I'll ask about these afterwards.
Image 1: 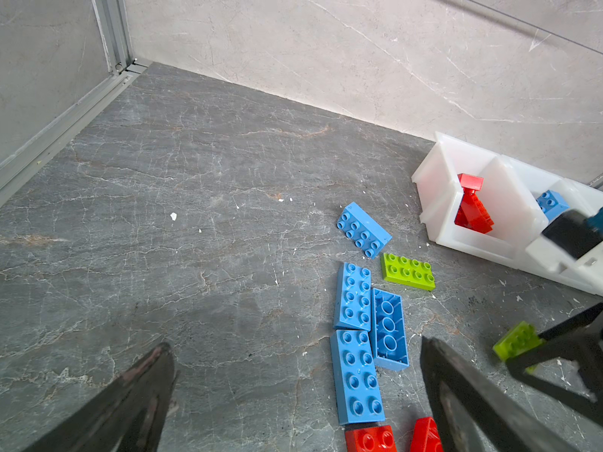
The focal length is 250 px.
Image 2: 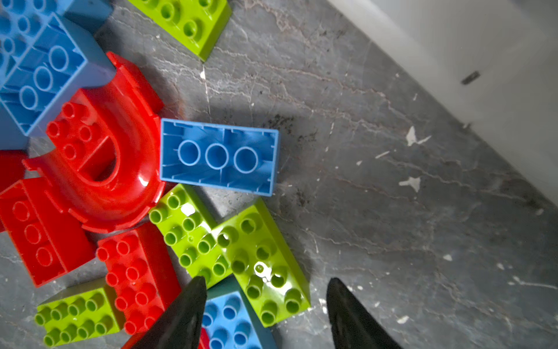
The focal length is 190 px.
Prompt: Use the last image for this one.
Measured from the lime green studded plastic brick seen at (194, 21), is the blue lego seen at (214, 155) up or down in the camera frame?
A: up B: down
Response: B: down

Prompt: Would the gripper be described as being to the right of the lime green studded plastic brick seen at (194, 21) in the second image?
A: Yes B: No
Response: A: Yes

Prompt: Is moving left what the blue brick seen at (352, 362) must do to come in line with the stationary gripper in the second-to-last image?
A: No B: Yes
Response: B: Yes

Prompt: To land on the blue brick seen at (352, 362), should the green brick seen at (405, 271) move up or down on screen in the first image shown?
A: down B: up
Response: A: down

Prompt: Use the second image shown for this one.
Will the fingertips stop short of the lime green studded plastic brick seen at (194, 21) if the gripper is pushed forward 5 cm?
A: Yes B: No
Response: A: Yes

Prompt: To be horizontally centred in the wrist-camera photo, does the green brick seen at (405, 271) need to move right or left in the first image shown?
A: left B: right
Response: A: left

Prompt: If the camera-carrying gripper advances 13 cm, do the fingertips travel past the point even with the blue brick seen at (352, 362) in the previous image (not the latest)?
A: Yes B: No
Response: A: Yes

